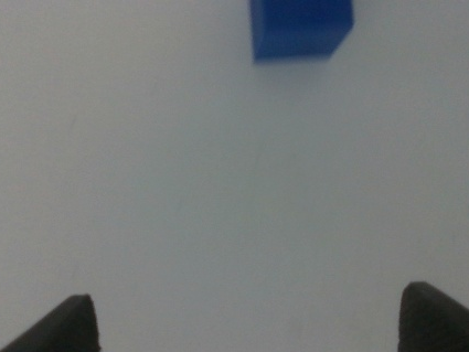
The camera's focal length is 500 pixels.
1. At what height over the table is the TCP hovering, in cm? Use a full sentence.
The fingertips are 20.1 cm off the table.
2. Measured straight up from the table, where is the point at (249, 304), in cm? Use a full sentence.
The point at (249, 304) is 0.0 cm above the table.
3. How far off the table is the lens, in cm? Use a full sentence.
The camera is 32.1 cm above the table.
